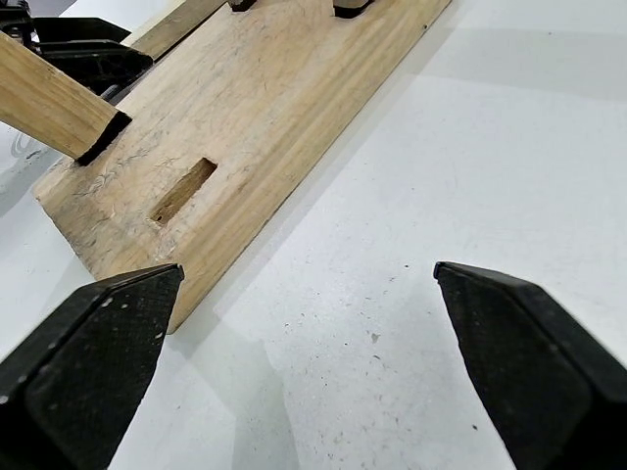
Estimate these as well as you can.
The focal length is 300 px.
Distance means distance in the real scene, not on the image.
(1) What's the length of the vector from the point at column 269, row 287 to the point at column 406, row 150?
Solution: approx. 0.090 metres
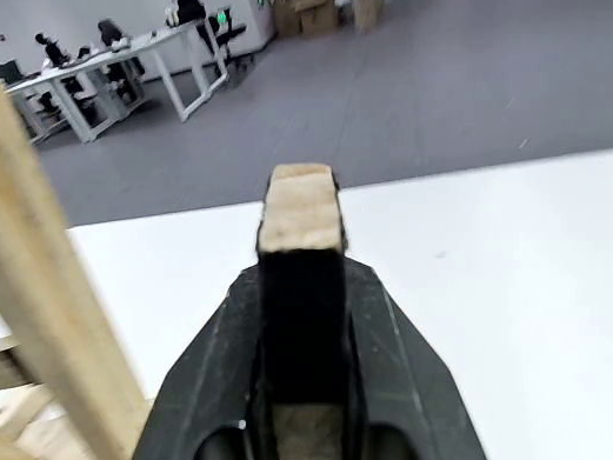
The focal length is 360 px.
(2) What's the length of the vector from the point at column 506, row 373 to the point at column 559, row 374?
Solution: approx. 0.030 metres
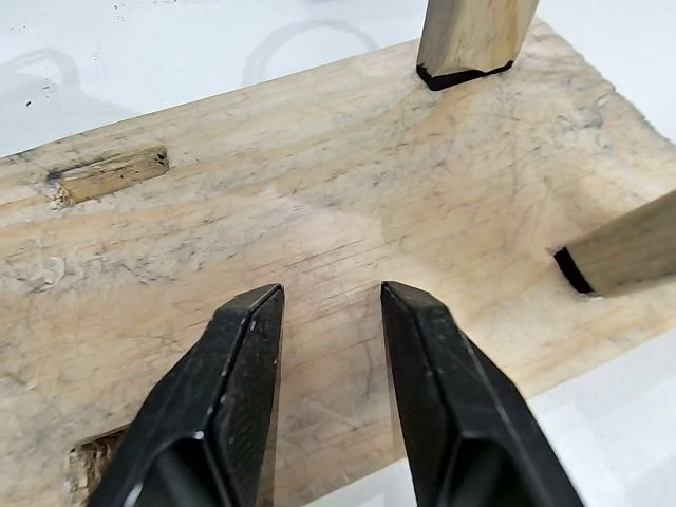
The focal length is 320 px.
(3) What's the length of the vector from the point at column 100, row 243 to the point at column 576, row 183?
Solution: approx. 0.170 metres
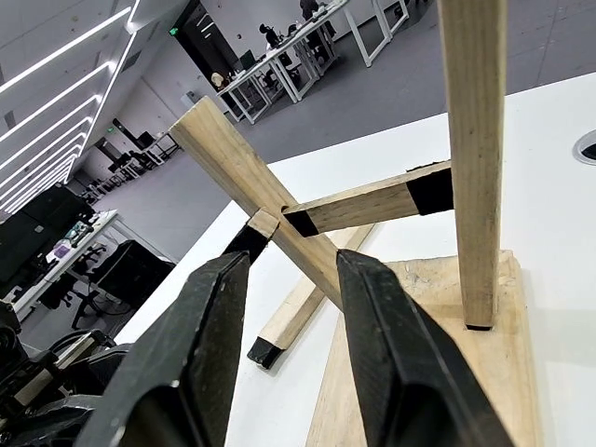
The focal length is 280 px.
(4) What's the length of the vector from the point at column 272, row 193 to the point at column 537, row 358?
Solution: approx. 0.212 metres
